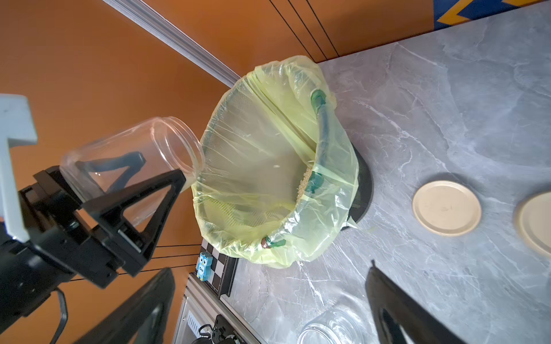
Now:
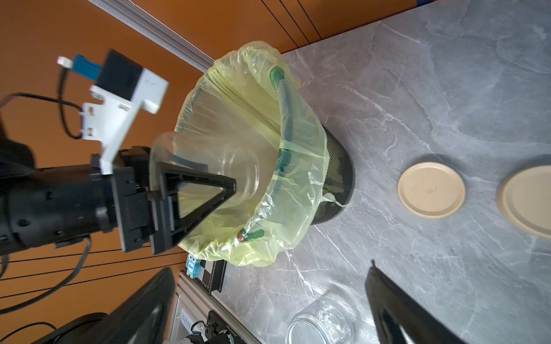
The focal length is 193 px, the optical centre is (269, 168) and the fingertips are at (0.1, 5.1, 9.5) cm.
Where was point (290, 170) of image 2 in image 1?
[319, 193]
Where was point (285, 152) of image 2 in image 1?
[318, 176]
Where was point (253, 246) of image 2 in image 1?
[273, 252]
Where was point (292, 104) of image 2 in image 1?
[329, 129]
